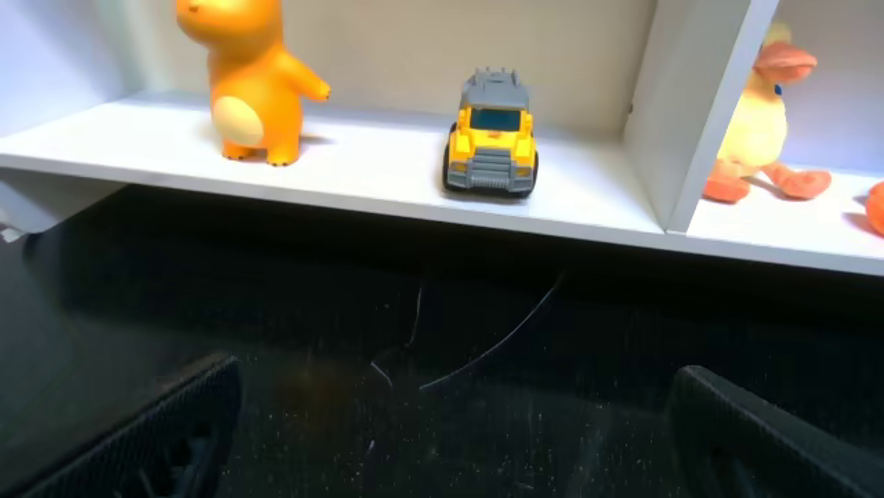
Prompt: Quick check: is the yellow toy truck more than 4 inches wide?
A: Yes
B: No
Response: B

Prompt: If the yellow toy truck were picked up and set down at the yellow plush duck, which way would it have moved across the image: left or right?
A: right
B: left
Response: A

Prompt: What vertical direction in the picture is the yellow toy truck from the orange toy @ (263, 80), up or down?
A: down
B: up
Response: A

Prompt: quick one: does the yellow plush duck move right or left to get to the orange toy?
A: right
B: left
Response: B

